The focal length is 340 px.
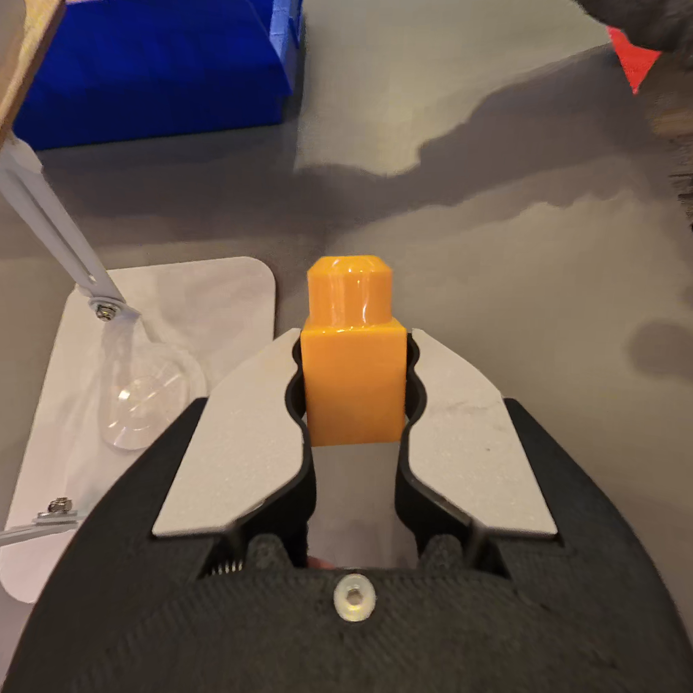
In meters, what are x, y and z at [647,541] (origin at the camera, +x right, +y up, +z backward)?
(0.160, -0.104, -0.170)

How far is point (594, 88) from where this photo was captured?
0.29 m

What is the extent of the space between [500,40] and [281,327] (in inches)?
13.50

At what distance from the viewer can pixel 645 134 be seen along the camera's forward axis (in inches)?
10.48

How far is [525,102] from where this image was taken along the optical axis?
295 millimetres

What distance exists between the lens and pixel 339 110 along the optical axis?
0.32 metres

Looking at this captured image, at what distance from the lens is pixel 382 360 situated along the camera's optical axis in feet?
0.34

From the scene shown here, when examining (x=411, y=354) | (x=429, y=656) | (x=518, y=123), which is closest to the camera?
(x=429, y=656)

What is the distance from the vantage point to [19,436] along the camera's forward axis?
0.24 metres

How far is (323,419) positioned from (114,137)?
1.258 ft

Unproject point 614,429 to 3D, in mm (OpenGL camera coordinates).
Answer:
(158, -49, -192)

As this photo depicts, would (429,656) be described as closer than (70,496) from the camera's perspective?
Yes

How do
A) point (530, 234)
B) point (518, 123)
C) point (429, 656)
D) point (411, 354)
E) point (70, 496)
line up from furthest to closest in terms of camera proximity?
point (518, 123), point (530, 234), point (70, 496), point (411, 354), point (429, 656)

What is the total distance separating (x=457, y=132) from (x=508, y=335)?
0.614 ft

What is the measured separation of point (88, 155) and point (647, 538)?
524 millimetres

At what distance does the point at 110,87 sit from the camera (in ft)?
0.96

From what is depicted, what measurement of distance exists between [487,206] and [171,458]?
0.27 m

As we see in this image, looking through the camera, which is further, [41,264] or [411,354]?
[41,264]

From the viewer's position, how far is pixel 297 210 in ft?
0.94

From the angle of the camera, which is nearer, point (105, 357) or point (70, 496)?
point (70, 496)

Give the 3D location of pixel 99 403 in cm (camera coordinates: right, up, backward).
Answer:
(-16.5, -3.9, -23.3)

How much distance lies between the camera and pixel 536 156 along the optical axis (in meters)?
0.27

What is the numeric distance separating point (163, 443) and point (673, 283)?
0.30 m
